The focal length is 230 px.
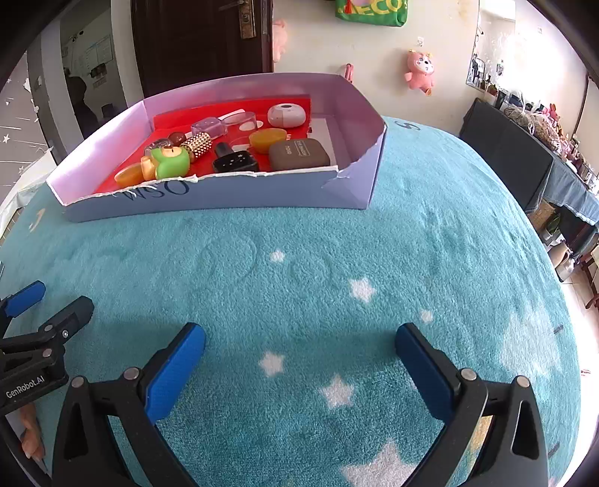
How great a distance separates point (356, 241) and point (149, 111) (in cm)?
37.6

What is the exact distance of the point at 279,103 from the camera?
262 mm

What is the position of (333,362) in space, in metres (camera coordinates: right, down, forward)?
(0.016, 0.049, 0.102)

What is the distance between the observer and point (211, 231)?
15.1 centimetres

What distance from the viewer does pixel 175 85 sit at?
752mm

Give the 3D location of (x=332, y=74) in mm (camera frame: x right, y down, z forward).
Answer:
(44, -252, 234)

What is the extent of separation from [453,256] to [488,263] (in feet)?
0.124

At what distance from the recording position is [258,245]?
0.472ft

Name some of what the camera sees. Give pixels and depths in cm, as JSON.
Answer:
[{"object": "brown rounded case", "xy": [299, 153], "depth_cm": 17.3}, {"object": "white oval case", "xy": [286, 114], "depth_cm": 22.5}]

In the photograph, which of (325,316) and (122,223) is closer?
(325,316)

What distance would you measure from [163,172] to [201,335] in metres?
0.145

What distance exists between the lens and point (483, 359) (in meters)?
0.094

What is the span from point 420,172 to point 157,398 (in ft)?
0.874

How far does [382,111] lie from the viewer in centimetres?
99.4

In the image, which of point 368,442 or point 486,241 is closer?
point 368,442

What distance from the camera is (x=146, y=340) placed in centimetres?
10.3

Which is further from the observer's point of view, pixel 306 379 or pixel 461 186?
pixel 461 186

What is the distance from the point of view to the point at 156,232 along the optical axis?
0.496ft
